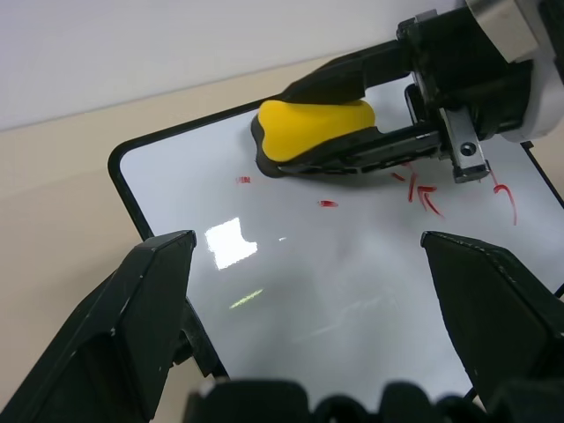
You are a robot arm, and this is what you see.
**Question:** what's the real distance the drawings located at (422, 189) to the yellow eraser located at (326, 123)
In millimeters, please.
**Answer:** approximately 70 mm

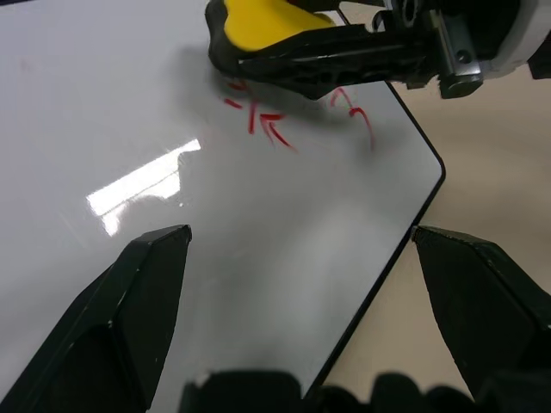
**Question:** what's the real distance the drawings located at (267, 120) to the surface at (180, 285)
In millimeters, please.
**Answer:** approximately 105 mm

